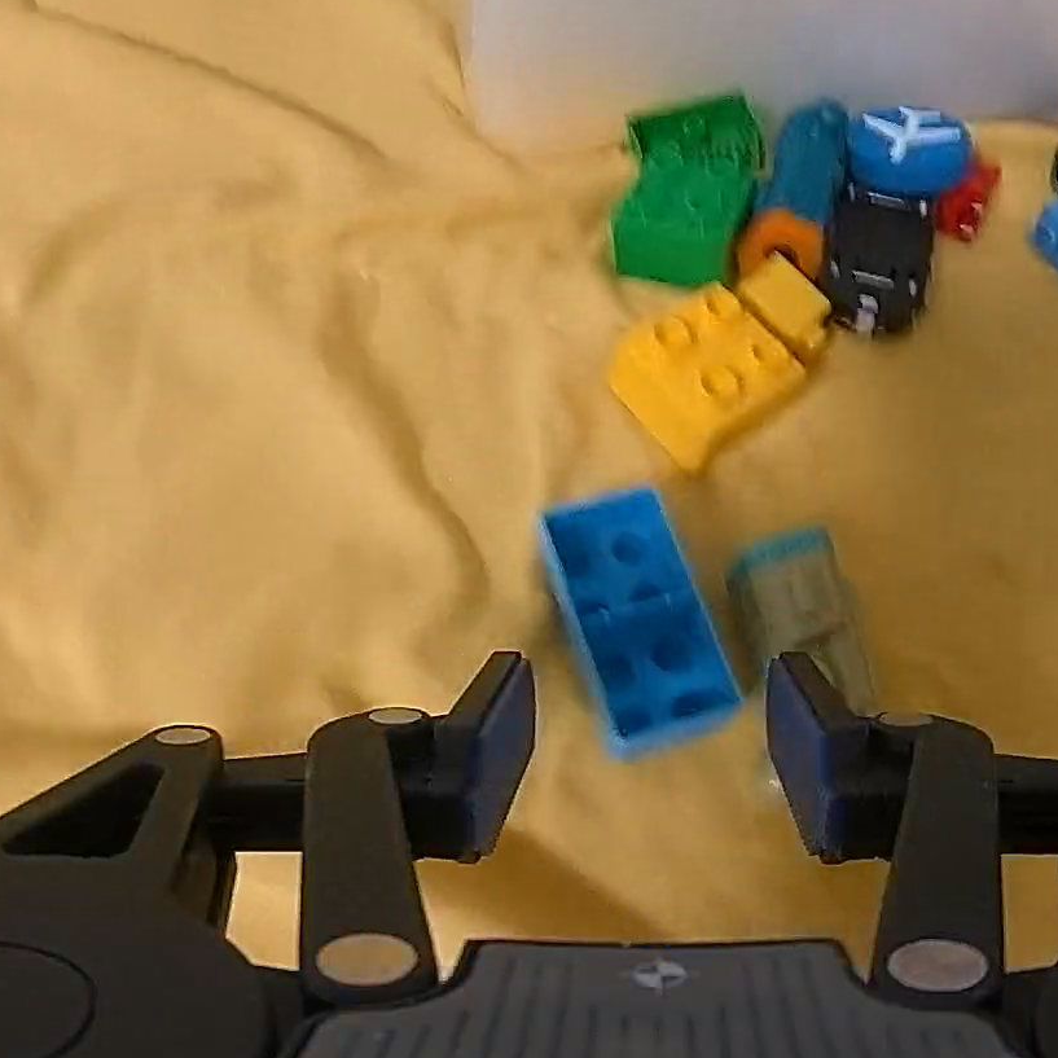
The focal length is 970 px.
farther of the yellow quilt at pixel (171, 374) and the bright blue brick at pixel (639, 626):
yellow quilt
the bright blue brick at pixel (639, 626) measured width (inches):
1.0
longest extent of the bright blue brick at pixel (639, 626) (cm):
4.9
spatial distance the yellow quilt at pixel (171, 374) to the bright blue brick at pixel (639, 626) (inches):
5.0
